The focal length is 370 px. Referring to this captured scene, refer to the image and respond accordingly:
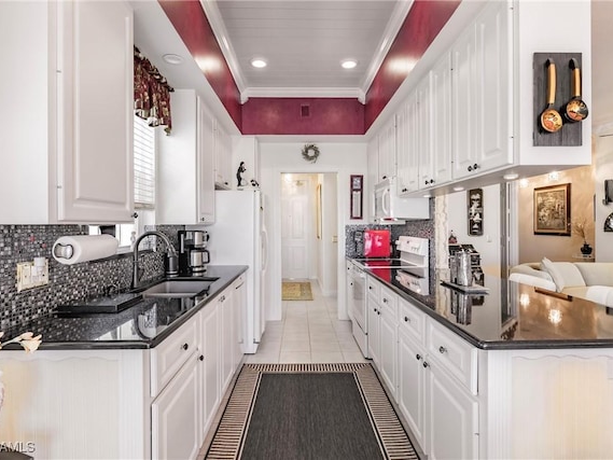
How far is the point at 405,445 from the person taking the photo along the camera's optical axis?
2.22 m

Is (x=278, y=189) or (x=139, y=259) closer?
(x=139, y=259)

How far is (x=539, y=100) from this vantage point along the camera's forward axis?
5.51 ft

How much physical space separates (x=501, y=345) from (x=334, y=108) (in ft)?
12.9

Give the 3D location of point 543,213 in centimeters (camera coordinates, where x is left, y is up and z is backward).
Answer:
(-467, 32, -738)

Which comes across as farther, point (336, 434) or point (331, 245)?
point (331, 245)

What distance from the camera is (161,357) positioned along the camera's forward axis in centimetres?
149

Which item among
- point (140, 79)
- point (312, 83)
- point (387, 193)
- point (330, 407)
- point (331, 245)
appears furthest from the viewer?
point (331, 245)

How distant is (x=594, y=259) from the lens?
6.15 meters

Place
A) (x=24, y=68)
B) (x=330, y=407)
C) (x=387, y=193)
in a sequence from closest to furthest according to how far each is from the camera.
(x=24, y=68)
(x=330, y=407)
(x=387, y=193)

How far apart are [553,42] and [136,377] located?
2232 millimetres

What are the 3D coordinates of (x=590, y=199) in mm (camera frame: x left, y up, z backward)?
(-4940, 524, -6511)

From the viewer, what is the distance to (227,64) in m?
3.69

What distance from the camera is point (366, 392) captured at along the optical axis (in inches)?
114

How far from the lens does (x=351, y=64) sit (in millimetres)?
3918

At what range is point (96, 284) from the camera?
2.09 metres

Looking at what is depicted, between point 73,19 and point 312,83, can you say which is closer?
point 73,19

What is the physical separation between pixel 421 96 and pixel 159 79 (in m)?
1.93

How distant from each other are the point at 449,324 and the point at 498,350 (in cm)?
26

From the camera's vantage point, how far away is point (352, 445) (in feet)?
7.30

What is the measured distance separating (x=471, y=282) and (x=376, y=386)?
126 cm

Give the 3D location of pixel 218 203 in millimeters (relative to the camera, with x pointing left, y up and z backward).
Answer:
(907, 277, -3828)

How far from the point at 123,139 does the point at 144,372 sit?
1054 millimetres
